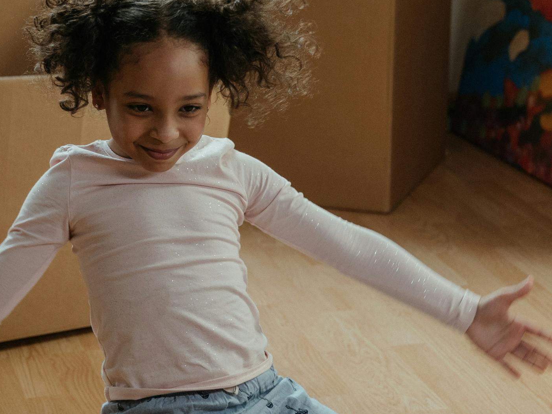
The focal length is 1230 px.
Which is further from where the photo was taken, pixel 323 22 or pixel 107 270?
pixel 323 22

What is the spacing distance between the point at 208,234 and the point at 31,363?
60 cm

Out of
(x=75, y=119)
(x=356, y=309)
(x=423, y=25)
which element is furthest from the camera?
(x=423, y=25)

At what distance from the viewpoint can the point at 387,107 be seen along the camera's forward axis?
7.98ft

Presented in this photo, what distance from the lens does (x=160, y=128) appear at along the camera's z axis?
132 cm

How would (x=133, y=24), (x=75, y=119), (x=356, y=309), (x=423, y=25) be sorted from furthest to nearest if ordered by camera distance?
(x=423, y=25) > (x=356, y=309) > (x=75, y=119) > (x=133, y=24)

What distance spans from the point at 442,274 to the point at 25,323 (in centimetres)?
77

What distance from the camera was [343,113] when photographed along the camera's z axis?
246 centimetres

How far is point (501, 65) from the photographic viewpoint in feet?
9.39

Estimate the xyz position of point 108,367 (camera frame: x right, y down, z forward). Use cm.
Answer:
(-19, 18, 137)

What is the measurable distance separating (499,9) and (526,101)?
0.25 metres

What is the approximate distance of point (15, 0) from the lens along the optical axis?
2283mm

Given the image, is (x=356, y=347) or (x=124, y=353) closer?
(x=124, y=353)

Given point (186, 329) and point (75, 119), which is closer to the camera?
point (186, 329)

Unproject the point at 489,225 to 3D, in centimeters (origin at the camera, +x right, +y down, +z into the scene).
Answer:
(42, 4, 248)

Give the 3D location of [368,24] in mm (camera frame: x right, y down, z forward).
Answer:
(172, -345, 2387)

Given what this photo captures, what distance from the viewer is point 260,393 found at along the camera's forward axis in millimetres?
1393

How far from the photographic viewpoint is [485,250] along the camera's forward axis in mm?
2359

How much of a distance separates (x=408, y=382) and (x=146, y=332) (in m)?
0.62

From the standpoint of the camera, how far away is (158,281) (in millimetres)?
1339

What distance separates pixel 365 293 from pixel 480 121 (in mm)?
940

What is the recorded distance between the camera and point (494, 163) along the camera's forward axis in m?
2.84

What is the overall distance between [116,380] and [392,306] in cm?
82
